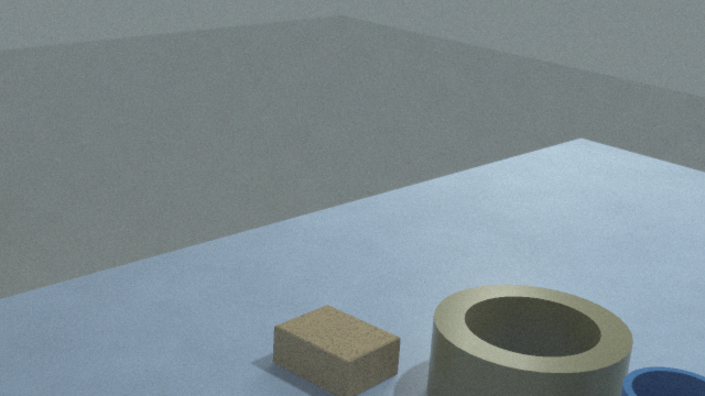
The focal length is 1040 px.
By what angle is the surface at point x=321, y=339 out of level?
0°
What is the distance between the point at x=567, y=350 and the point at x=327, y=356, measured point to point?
14 cm
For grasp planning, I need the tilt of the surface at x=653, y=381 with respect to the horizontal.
89°
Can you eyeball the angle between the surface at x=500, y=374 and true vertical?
0°
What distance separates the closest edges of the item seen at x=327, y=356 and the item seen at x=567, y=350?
2 cm
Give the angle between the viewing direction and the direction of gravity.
71°
